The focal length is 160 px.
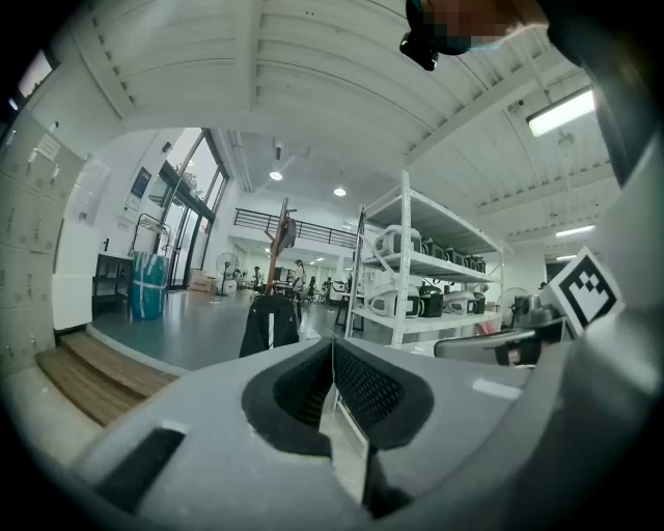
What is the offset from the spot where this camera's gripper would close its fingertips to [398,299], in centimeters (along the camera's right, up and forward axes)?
(35.8, -14.7, 70.3)

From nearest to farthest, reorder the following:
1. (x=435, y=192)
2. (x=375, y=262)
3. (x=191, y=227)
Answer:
(x=375, y=262) < (x=435, y=192) < (x=191, y=227)

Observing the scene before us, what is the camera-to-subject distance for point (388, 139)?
1492 millimetres

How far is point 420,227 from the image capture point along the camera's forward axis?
1.400 metres

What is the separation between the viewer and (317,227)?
709.1cm

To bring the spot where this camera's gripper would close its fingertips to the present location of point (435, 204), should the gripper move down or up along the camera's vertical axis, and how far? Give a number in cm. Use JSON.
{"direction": "up", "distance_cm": 48.3}

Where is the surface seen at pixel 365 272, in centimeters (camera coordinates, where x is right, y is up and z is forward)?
(132.9, -37.0, 614.7)

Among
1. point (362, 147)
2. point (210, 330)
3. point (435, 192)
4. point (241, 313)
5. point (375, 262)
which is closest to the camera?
point (375, 262)

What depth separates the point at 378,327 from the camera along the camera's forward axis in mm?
3599

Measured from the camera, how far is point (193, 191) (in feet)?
10.631

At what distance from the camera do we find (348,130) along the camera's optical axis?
4.553ft

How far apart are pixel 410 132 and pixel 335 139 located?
33.93 inches

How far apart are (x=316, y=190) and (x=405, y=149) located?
17.394 feet

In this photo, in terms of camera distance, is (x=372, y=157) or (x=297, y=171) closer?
(x=372, y=157)

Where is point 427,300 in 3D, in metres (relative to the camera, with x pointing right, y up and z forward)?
(0.745, -0.291, 1.095)

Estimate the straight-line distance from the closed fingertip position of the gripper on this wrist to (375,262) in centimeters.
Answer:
119.5

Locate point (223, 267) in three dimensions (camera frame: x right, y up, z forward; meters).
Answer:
(-3.688, -0.140, 4.706)

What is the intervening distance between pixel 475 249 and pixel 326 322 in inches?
123.00

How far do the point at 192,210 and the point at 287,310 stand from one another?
16.179ft

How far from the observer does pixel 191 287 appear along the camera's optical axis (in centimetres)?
379.6

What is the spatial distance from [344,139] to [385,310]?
1769 millimetres

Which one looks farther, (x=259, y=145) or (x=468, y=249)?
(x=259, y=145)

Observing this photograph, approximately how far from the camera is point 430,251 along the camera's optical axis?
44.65 inches

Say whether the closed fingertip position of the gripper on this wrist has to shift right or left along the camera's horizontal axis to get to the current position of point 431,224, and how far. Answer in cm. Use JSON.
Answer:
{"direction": "right", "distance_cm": 90.4}

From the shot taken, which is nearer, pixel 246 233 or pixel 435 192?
pixel 435 192

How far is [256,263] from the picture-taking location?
6523 millimetres

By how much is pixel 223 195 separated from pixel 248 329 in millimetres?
6432
